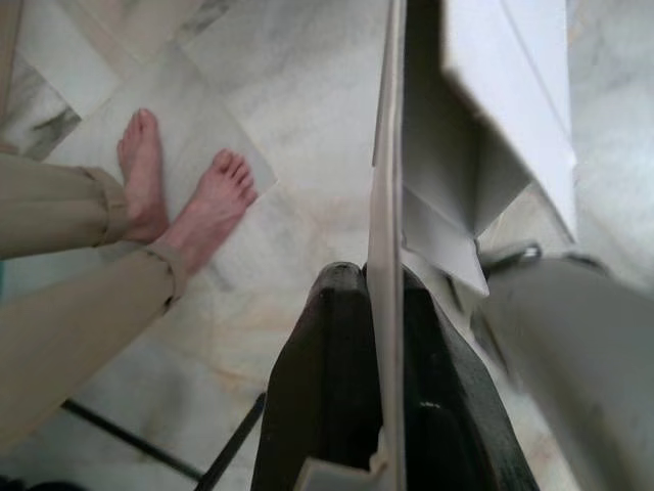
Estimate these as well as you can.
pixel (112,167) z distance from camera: 758 mm
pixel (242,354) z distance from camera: 755 mm
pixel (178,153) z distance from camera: 725 mm
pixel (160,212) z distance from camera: 710 mm
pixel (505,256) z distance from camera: 282 mm
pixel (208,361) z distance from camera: 781 mm
